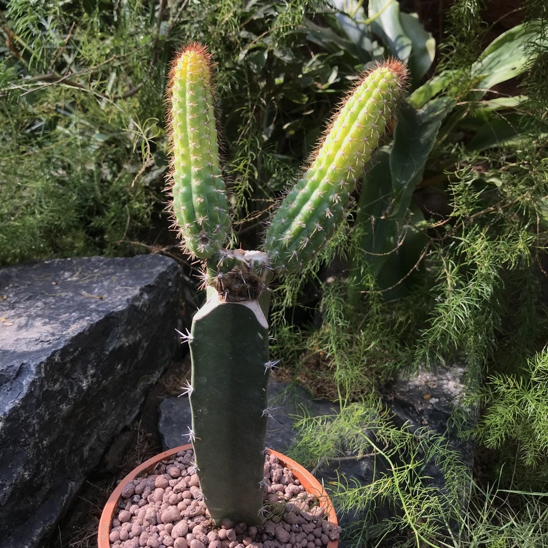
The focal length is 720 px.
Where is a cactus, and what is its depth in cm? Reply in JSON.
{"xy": [251, 271], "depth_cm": 41.1}
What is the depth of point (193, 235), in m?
0.412
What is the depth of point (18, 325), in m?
0.590
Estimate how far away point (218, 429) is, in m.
0.443
